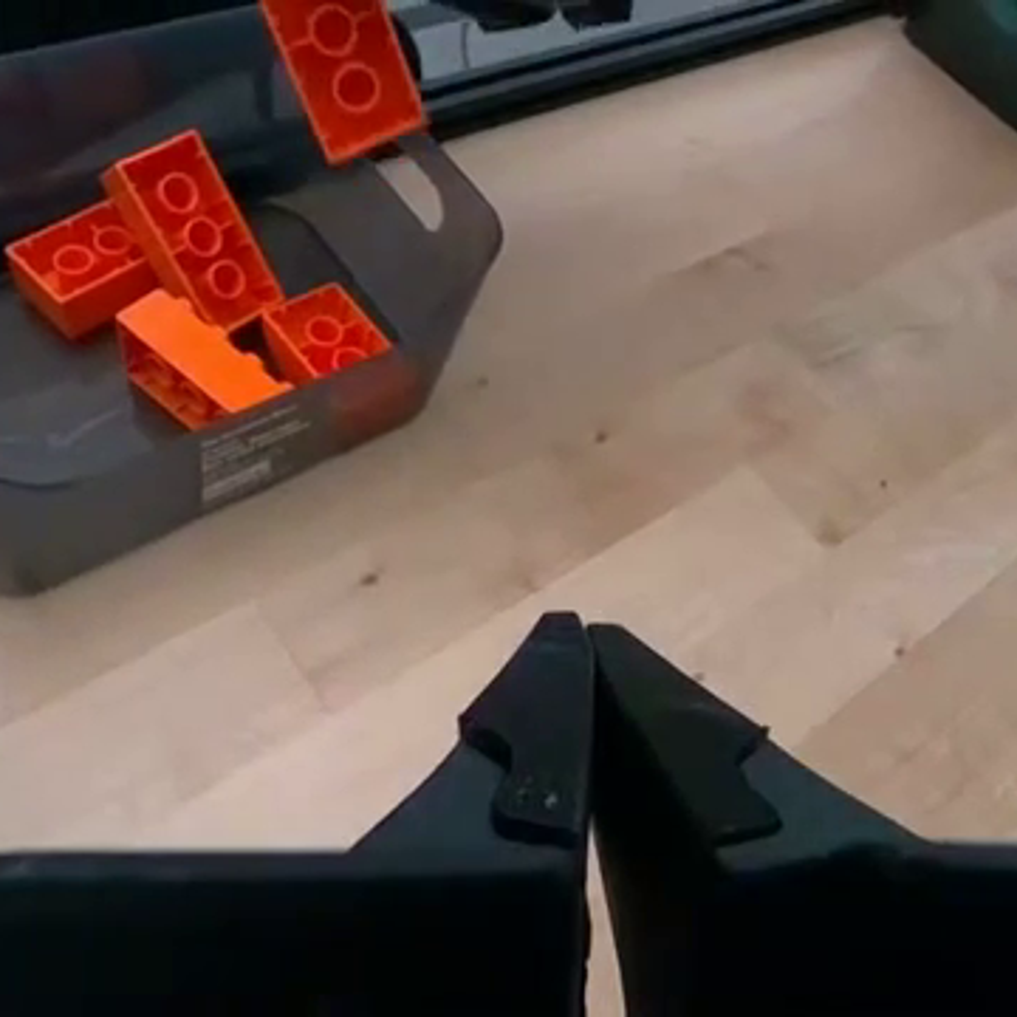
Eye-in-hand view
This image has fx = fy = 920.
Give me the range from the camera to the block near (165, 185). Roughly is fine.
About 31 cm.
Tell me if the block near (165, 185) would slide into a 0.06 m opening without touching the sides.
Yes
